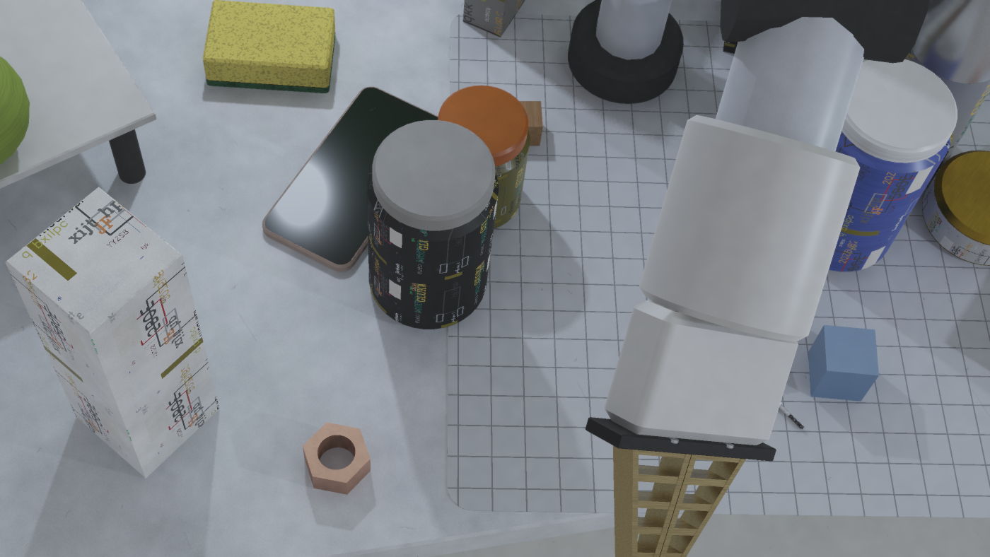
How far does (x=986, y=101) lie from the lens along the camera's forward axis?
43.08 inches

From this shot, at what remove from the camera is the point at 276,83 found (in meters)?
1.042

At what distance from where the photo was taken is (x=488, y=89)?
0.944 meters

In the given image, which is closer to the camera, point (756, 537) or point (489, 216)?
point (489, 216)

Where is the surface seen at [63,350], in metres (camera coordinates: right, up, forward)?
(-0.247, -0.042, 0.787)

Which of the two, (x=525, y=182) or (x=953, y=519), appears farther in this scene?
(x=953, y=519)

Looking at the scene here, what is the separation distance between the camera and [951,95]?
89.9 centimetres

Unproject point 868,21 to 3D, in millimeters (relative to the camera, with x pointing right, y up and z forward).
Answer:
(147, 101, 540)

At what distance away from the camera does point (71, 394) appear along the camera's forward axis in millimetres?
861

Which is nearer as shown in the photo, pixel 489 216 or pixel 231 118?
pixel 489 216

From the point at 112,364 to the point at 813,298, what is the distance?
39.5 centimetres

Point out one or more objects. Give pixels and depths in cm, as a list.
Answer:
- jar [890, 154]: 87.8 cm
- block [843, 362]: 91.8 cm

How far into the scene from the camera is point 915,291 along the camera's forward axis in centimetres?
99.8

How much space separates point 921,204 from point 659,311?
1.808ft

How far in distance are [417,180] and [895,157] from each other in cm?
30.7

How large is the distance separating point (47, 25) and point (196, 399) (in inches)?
11.47

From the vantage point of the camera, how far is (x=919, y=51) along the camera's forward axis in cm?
93.9

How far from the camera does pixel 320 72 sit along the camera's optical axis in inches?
40.55
